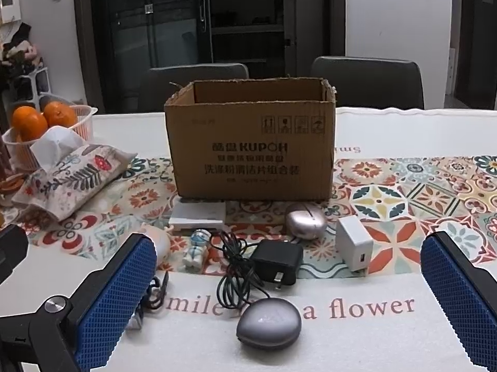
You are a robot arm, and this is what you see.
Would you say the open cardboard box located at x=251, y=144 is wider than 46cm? no
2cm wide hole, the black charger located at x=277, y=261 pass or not no
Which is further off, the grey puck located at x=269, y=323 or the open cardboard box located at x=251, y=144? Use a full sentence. From the camera's viewpoint, the farther of the grey puck located at x=269, y=323 and the open cardboard box located at x=251, y=144 is the open cardboard box.
